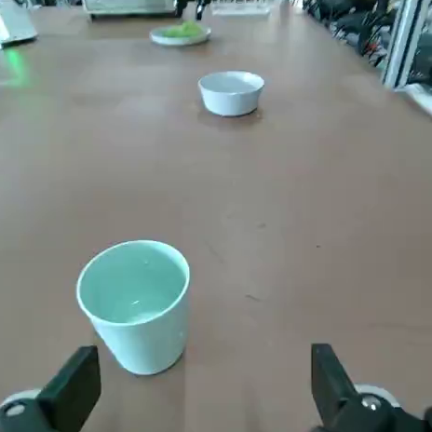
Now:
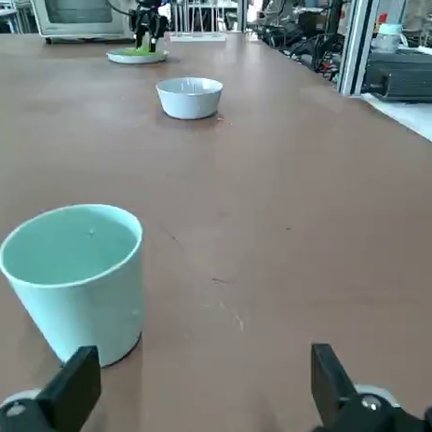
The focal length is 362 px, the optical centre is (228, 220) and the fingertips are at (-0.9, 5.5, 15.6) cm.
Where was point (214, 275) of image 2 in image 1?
[248, 291]
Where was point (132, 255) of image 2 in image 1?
[181, 297]
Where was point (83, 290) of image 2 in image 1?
[146, 327]
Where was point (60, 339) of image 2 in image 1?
[127, 358]
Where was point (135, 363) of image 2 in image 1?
[179, 374]
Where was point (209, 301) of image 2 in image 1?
[244, 317]
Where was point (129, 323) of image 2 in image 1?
[176, 341]
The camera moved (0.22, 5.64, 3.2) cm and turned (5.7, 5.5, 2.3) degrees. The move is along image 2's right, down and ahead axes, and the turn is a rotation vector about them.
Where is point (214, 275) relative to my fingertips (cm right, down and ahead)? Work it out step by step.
Match in image 1: (248, 291)
Lens distortion: small
Without the rotation = (248, 291) rotated by (-5.7, -5.5, -2.3) degrees = (217, 329)
Disparity in y = 329 - 275 = 54 px
Pixels from centre = 329 - 220 = 109 px
Depth = (focal length * move down - pixels from centre * move ahead) / disparity = (362 * 5.64 - 109 * 3.2) / 54 = (2041.68 - 348.8) / 54 = 1692.88 / 54 = 31.3 cm
Right of the camera = (x - centre x) * depth / focal length = (214 - 228) * 31.3 / 362 = -1.2 cm
Down from the camera = (y - centre y) * depth / focal length = (275 - 220) * 31.3 / 362 = 4.8 cm
Offset = (right, down, depth) - fingertips = (-1.2, 4.8, 31.3) - (-0.9, 5.5, 15.6) = (-0.3, -0.7, 15.7) cm
Between the fingers? no
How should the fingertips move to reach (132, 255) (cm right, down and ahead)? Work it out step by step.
Match in image 1: (181, 297)
Lens distortion: small
Without the rotation = (181, 297) rotated by (-5.7, -5.5, -2.3) degrees = (147, 340)
Disparity in y = 340 - 255 = 85 px
Pixels from centre = 340 - 220 = 120 px
Depth = (focal length * move down - pixels from centre * move ahead) / disparity = (362 * 5.64 - 120 * 3.2) / 85 = (2041.68 - 384) / 85 = 1657.68 / 85 = 19.5 cm
Right of the camera = (x - centre x) * depth / focal length = (132 - 228) * 19.5 / 362 = -5.2 cm
Down from the camera = (y - centre y) * depth / focal length = (255 - 220) * 19.5 / 362 = 1.9 cm
Offset = (right, down, depth) - fingertips = (-5.2, 1.9, 19.5) - (-0.9, 5.5, 15.6) = (-4.3, -3.6, 3.9) cm
Between the fingers? no
